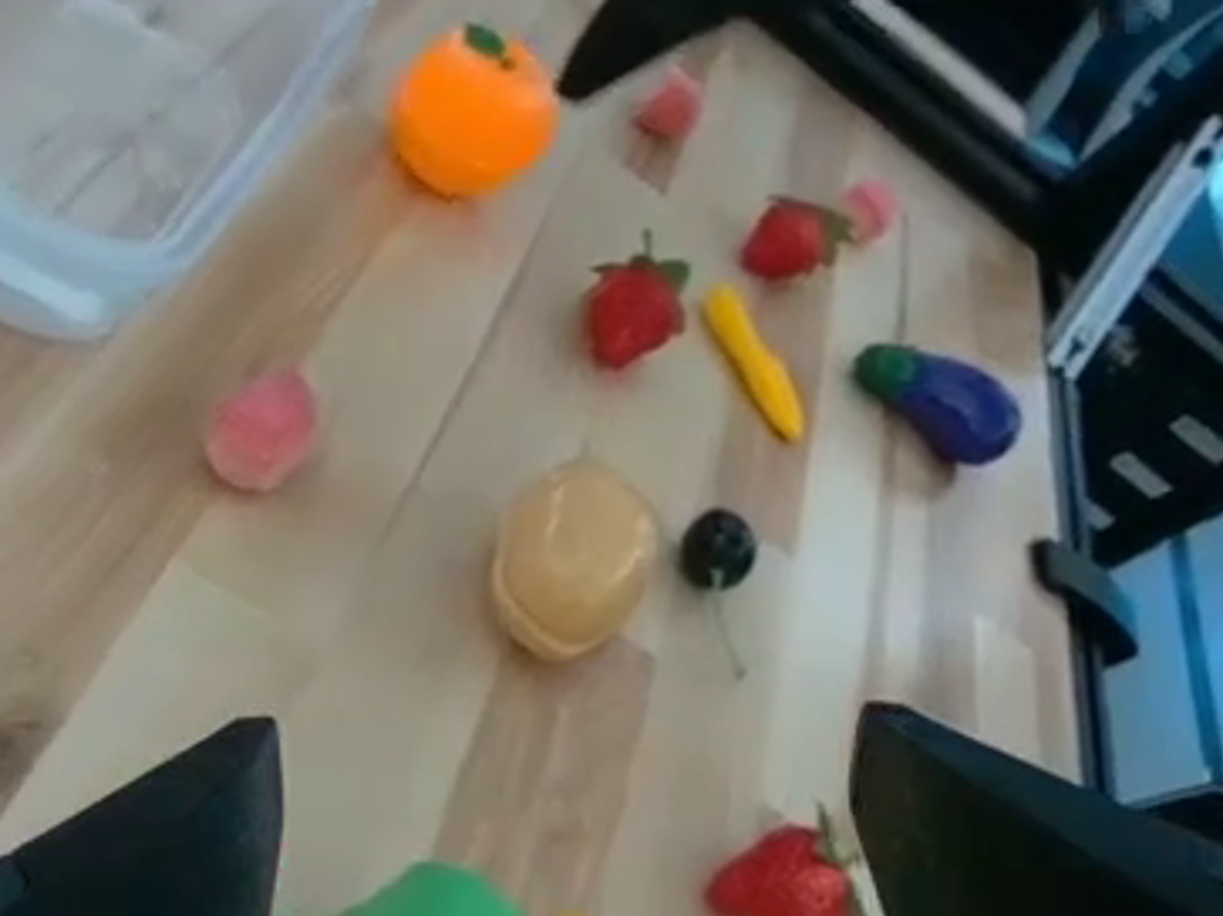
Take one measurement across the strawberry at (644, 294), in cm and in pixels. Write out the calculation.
Physical span: about 4.3 cm
Edge pixels: (586, 337), (685, 266)
Span in pixels = sqrt((685 - 586)^2 + (337 - 266)^2) = 122 px
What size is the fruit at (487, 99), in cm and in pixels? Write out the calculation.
Physical span: about 5.5 cm
Edge pixels: (413, 174), (532, 55)
Span in pixels = sqrt((532 - 413)^2 + (174 - 55)^2) = 168 px
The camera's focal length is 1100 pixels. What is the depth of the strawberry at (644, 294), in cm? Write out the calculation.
Depth = focal length * physical span / span in pixels = 1100 * 4.3 / 122 = 38.8 cm
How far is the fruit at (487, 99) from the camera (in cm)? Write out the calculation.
Depth = focal length * physical span / span in pixels = 1100 * 5.5 / 168 = 36.0 cm
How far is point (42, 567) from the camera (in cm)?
24.5
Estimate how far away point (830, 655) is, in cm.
36.8
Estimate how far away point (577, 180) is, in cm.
43.5
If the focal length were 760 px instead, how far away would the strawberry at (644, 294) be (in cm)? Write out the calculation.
Depth = focal length * physical span / span in pixels = 760 * 4.3 / 122 = 26.8 cm
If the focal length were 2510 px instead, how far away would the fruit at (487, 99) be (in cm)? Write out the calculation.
Depth = focal length * physical span / span in pixels = 2510 * 5.5 / 168 = 82.2 cm
